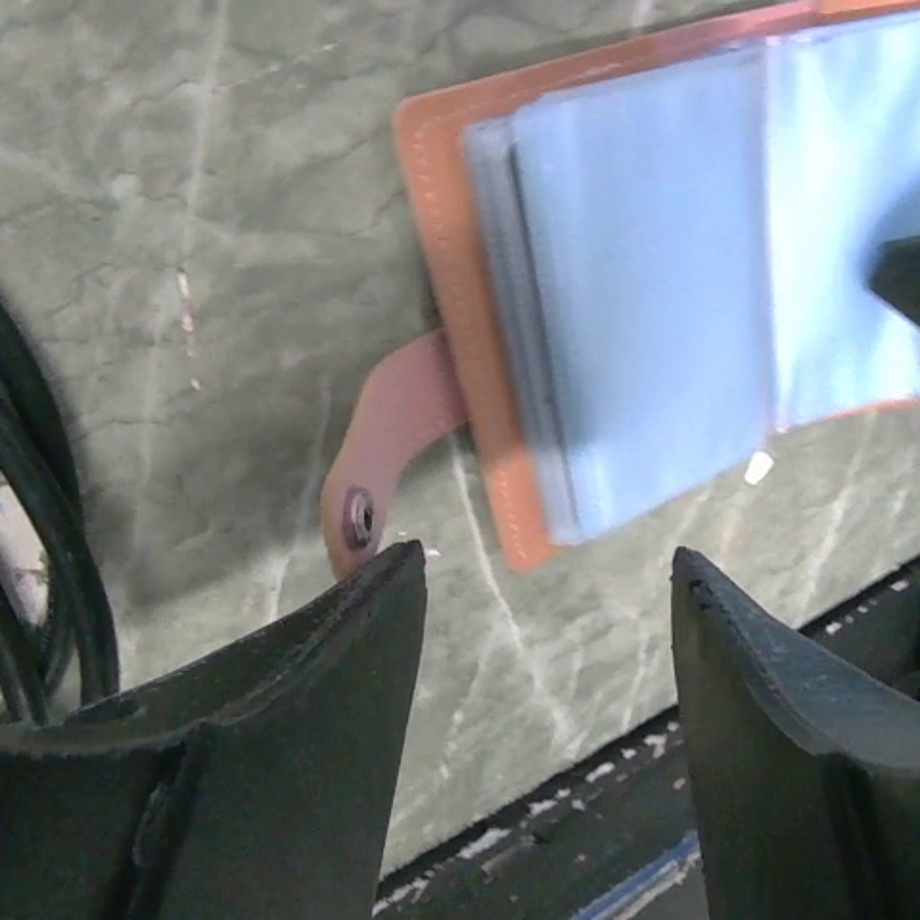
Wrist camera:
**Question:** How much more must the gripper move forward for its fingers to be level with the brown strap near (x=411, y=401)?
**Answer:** Still 3.3 cm.

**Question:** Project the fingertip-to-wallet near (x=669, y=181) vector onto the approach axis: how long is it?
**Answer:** Looks like 6.9 cm.

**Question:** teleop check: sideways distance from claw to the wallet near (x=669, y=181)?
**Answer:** 2.3 cm to the right, roughly.

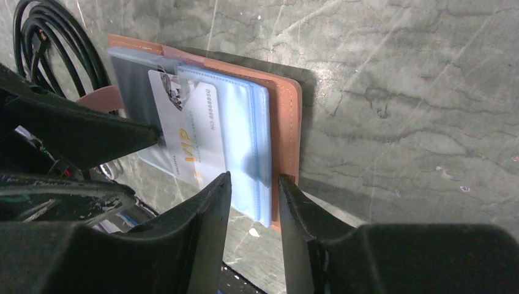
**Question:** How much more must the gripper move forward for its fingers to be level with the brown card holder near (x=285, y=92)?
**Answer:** Still 1.4 cm.

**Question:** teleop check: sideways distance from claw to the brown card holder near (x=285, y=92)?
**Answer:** 1.5 cm to the right, roughly.

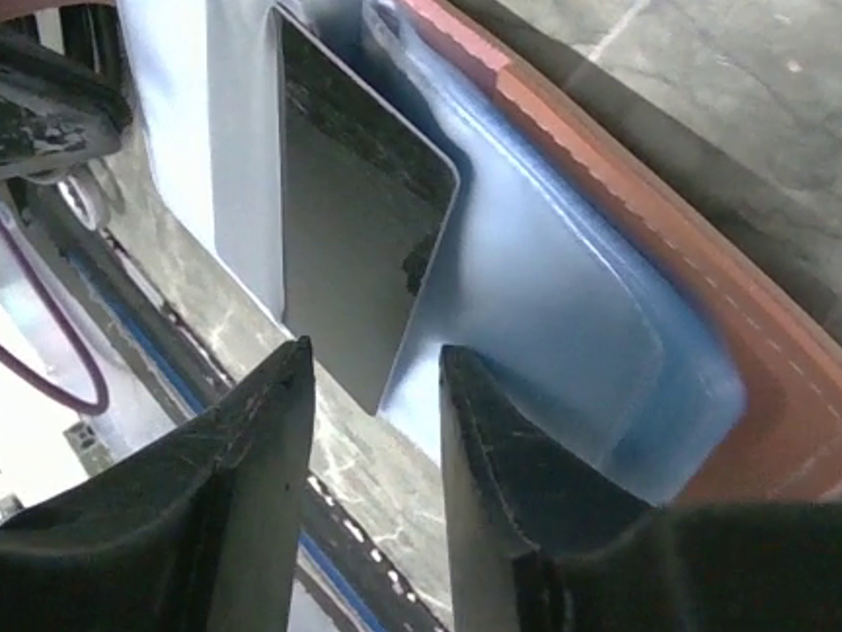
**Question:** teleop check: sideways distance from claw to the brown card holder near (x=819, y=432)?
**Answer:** 5.2 cm to the right, roughly.

